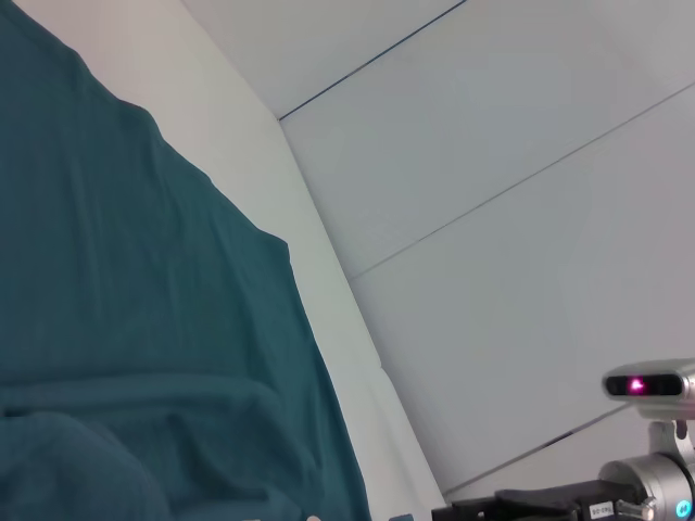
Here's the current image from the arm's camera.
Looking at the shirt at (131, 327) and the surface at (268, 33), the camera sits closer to the shirt at (131, 327).
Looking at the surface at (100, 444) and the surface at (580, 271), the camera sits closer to the surface at (100, 444).
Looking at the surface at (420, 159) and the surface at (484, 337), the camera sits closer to the surface at (484, 337).
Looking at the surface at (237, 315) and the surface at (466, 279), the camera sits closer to the surface at (237, 315).
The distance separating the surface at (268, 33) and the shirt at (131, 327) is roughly 34.8 inches.
